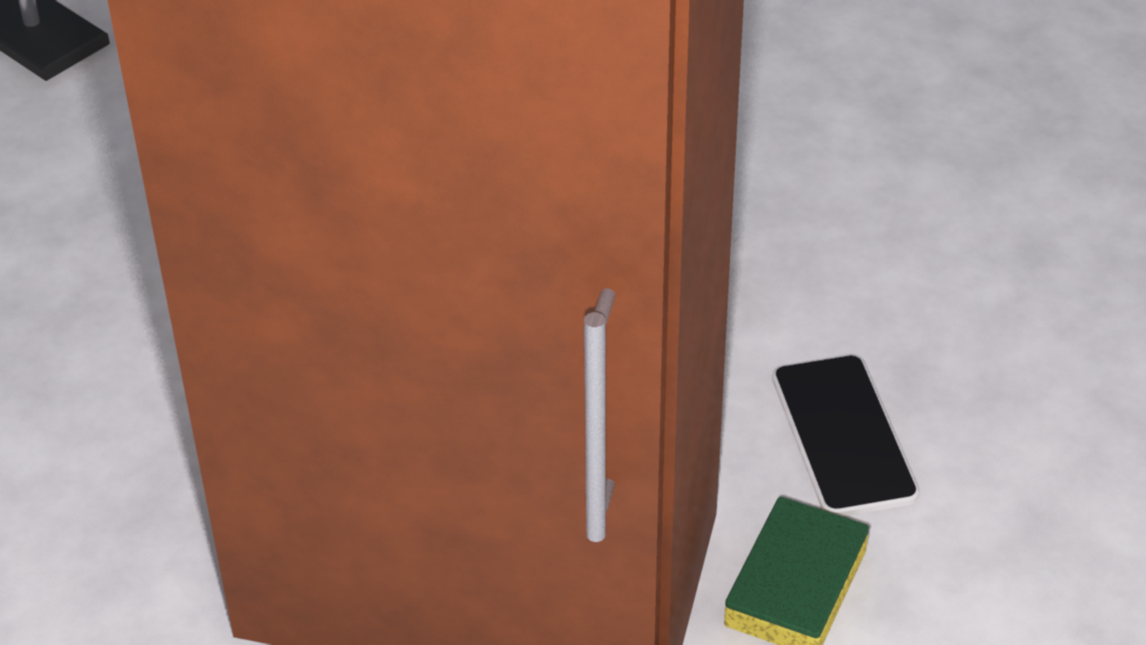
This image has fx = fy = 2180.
Estimate how far from the lens the phone at pixel 845,435 is. A rough figure will do.
Answer: 1.6 m.
Figure out whether the sponge at pixel 796,575 or the spot at 601,233 is nearer the camera.
Answer: The spot at 601,233.
Could you check if the spot at 151,570 is closer to the camera than 1 m? Answer yes or no.
Answer: No.
Give me the depth of the spot at 167,335. A rough figure will do.
Answer: 1.6 m.
Depth to the spot at 336,142, please. A rough figure will do.
Answer: 1.1 m.
Tell me the distance from the viewpoint to the spot at 281,524. A rough figure will do.
Answer: 1.3 m.
